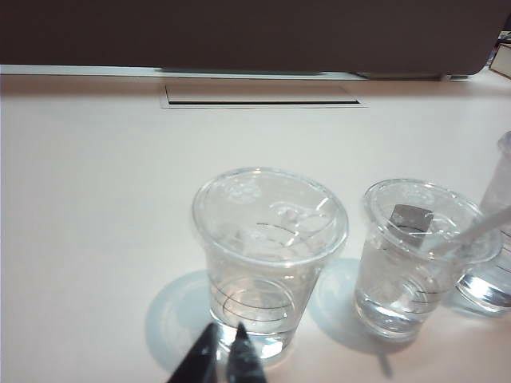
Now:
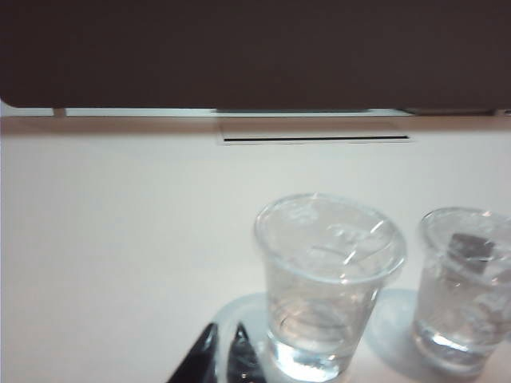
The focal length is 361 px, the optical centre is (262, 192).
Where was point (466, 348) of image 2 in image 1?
[403, 316]
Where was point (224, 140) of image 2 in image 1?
[169, 102]
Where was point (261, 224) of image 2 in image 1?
[200, 205]
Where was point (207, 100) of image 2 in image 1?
[150, 57]
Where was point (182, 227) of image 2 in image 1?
[121, 200]
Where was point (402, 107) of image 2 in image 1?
[354, 71]
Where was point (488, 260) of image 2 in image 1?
[425, 234]
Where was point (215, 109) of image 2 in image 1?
[159, 68]
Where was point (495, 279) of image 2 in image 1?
[431, 252]
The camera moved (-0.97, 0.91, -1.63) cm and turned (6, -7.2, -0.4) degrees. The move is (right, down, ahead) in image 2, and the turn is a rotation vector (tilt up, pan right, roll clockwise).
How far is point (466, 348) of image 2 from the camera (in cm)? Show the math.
In image 1: (403, 316)
Lens distortion: small
With the camera's turn undone = (403, 316) rotated by (-6, 7.2, 0.4) degrees = (465, 371)
Parallax in y = 371 - 348 = 23 px
Pixels from centre = 371 - 192 = 179 px
Depth = (focal length × move down - pixels from centre × move ahead) / parallax = (361 × 0.91 - 179 × (-1.63)) / 23 = (328.51 - (-291.77)) / 23 = 620.28 / 23 = 27.0 cm
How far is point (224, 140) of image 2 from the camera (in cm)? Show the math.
In image 1: (169, 102)
Lens distortion: small
With the camera's turn undone = (169, 102) rotated by (-6, 7.2, 0.4) degrees = (218, 142)
Parallax in x = 218 - 224 = -6 px, too small to triangulate
Estimated depth ≈ 69.1 cm
